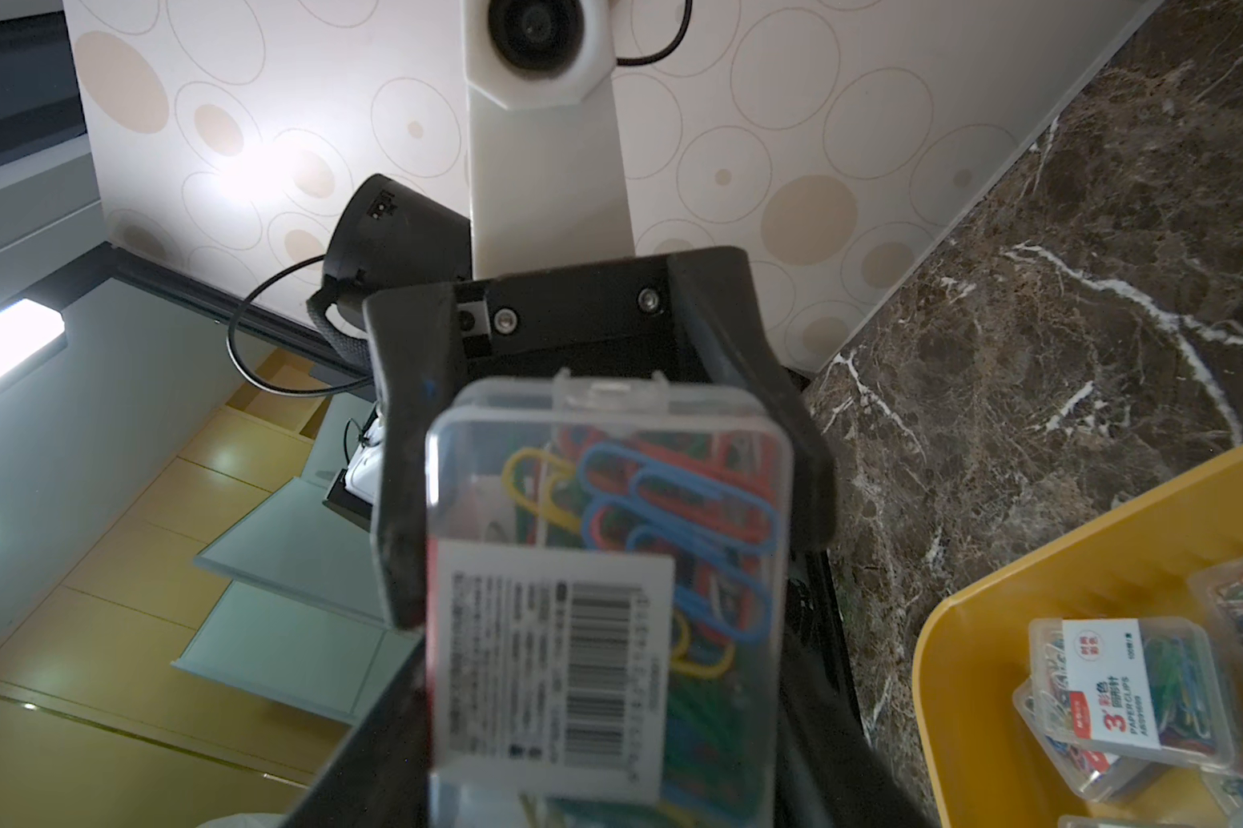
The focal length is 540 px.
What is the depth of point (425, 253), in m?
0.225
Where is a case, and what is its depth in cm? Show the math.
Location: (627, 482)
Edges: (428, 598), (782, 598)
Span in the image = 782 − 428 = 354 px
Actual span ≈ 4.7 cm
Distance = focal length × actual span ÷ span in the image = 540 × 4.7 ÷ 354 = 7.2 cm
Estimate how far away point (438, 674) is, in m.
0.072
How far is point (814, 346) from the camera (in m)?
0.710
